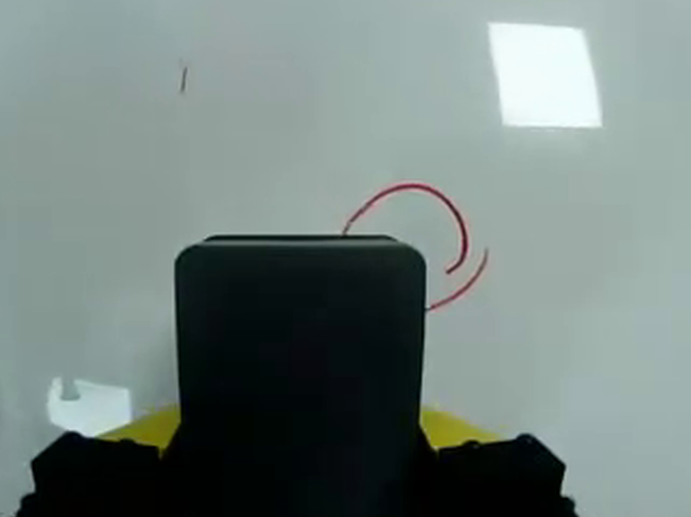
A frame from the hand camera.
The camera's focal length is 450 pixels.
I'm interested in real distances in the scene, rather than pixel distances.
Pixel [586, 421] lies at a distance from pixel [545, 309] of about 0.054 m.
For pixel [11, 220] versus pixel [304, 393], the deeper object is pixel [11, 220].
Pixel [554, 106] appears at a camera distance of 0.166 m.
